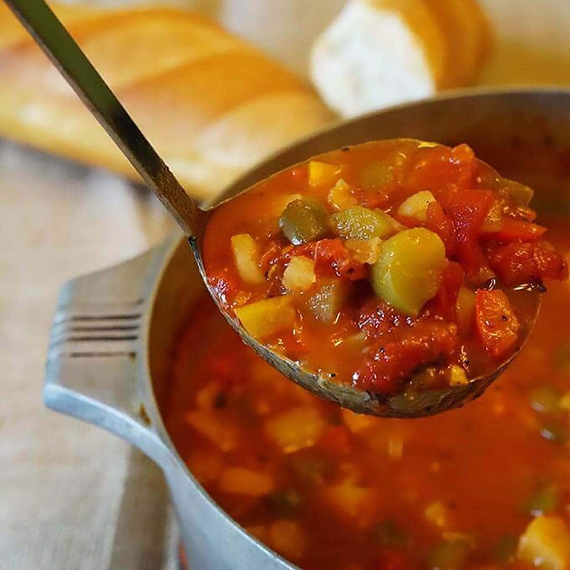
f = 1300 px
i need the depth for the pot handle at (105, 350)
[cm] Return JSON.
Answer: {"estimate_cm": 36.9}
Tell me the distance from the viewpoint to the chopped tomato at (404, 356). [cm] Return JSON.
Answer: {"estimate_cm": 30.7}
width of the yellow pepper piece at (409, 270) (cm)? Return JSON.
Answer: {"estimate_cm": 1.5}
How long would the chopped tomato at (404, 356) be if I held it up to a ruler (cm)? Return JSON.
Answer: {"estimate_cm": 2.7}
Kindly provide the distance between the chopped tomato at (404, 356) and the yellow pepper piece at (409, 270). [cm] Return JSON.
Answer: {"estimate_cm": 2.0}
Tell me the distance from the viewpoint to the green pepper piece at (362, 223). [cm] Return JSON.
Answer: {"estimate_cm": 32.6}
